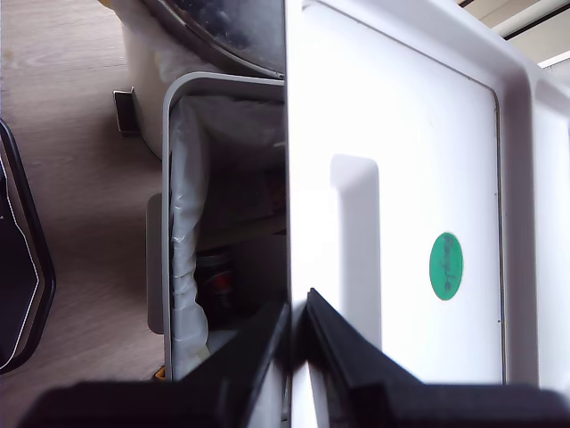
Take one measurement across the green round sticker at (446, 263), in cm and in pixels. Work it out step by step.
Actual span ≈ 3.5 cm
Opposite edges: (446, 232), (446, 300)
Apparent span = 300 − 232 = 68 px
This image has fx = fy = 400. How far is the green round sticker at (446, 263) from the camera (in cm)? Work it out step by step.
Distance = focal length × actual span ÷ apparent span = 400 × 3.5 ÷ 68 = 20.6 cm
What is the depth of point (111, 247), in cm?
86.2
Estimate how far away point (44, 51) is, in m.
0.82
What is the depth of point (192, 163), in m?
0.28
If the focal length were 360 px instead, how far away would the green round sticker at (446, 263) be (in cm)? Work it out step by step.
Distance = focal length × actual span ÷ apparent span = 360 × 3.5 ÷ 68 = 18.5 cm
